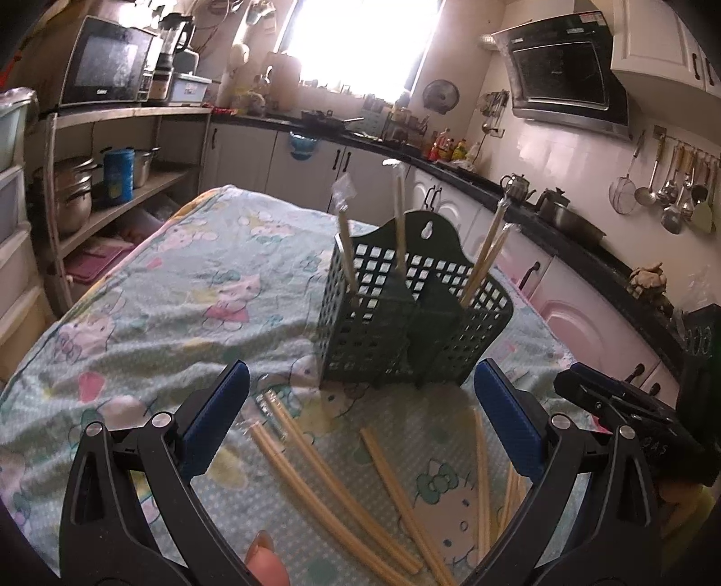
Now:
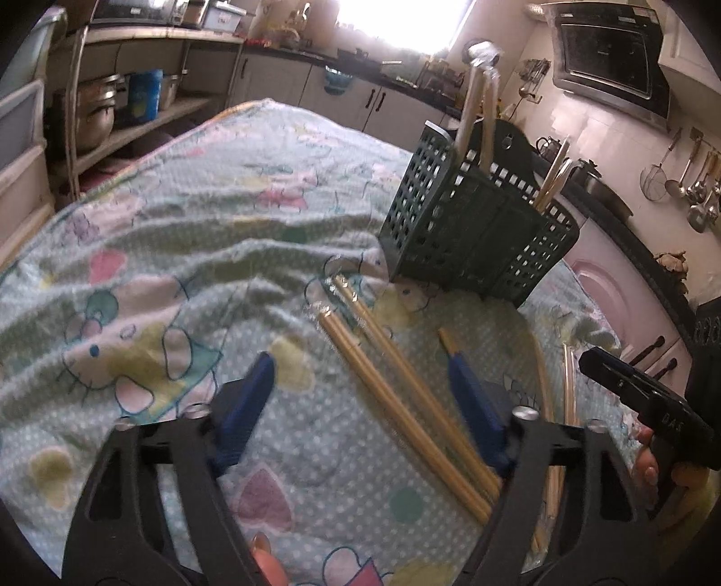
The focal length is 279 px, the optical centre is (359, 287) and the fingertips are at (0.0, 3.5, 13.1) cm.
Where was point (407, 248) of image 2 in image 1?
[327, 360]
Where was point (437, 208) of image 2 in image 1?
[343, 328]
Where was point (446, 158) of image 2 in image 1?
[342, 285]
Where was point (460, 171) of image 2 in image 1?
[357, 295]
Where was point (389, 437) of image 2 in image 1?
[306, 522]
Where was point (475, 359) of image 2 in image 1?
[397, 452]
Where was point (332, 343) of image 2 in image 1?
[260, 451]
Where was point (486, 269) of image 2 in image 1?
[415, 361]
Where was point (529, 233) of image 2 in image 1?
[450, 326]
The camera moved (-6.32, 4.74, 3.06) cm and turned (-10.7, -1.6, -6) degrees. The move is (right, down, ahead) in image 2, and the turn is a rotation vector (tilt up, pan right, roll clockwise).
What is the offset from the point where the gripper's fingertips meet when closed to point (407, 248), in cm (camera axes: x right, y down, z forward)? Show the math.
Same point in image 1: (327, 360)
Lens distortion: small
Corrected for the turn = (327, 360) rotated by (10.7, 1.6, 6) degrees = (331, 303)
Parallax in x = 331 - 407 = -76 px
Pixels from centre = 331 - 359 = -28 px
Depth = (focal length · move right - pixels from centre · move ahead) / parallax = (279 · (-6.32) - (-28) · 3.06) / (-76) = (-1763.28 - (-85.68)) / (-76) = -1677.6 / (-76) = 22.1 cm
Right of the camera = (x - centre x) · depth / focal length = (407 - 359) · 22.1 / 279 = 3.8 cm
Down from the camera = (y - centre y) · depth / focal length = (248 - 287) · 22.1 / 279 = -3.1 cm
From the fingertips = (right, down, depth) - fingertips = (3.8, -3.1, 22.1) - (0.0, 3.5, 13.1) = (3.8, -6.6, 9.0) cm
Between the fingers? no
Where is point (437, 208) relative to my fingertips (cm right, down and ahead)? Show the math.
Same point in image 1: (343, 328)
Lens distortion: small
Corrected for the turn = (343, 328) rotated by (10.7, 1.6, 6) degrees = (349, 274)
Parallax in x = 349 - 437 = -88 px
Pixels from centre = 349 - 359 = -10 px
Depth = (focal length · move right - pixels from centre · move ahead) / parallax = (279 · (-6.32) - (-10) · 3.06) / (-88) = (-1763.28 - (-30.6)) / (-88) = -1732.68 / (-88) = 19.7 cm
Right of the camera ≈ 5.8 cm
Down from the camera ≈ -6.0 cm
From the fingertips = (right, down, depth) - fingertips = (5.8, -6.0, 19.7) - (0.0, 3.5, 13.1) = (5.8, -9.5, 6.6) cm
Between the fingers? no
